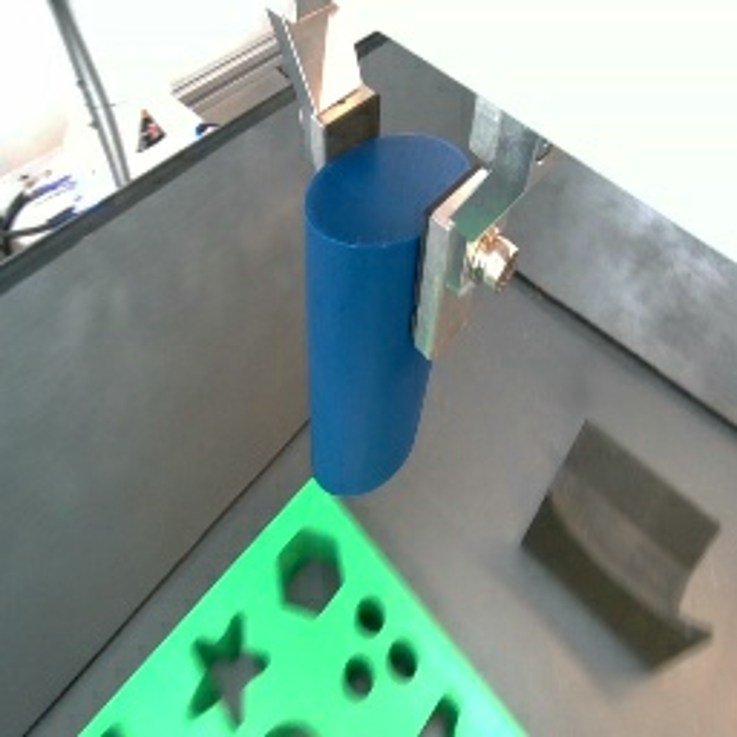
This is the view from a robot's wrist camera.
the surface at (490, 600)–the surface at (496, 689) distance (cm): 5.1
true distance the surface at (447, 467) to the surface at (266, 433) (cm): 17.7
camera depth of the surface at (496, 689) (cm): 34.7
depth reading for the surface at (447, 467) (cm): 43.7
